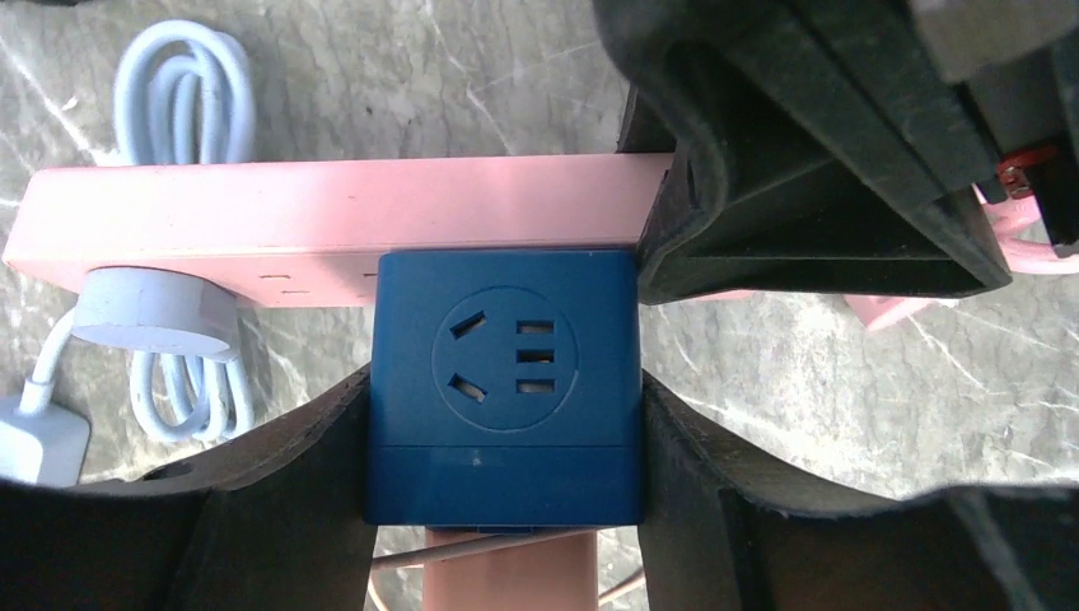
Query: Horizontally speaking, does the pink power strip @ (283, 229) need to move left or right to be in the middle of the image?
Result: right
Query: Does the blue cube socket span less than 0.02 meters in width? Answer yes or no.
Result: no
Query: In image coordinates, must the pink power strip move up or down to reach the blue cube socket?
Result: down
Query: Imagine someone sliding the blue cube socket over to the pink power strip. Right or left, in the image?
Result: left
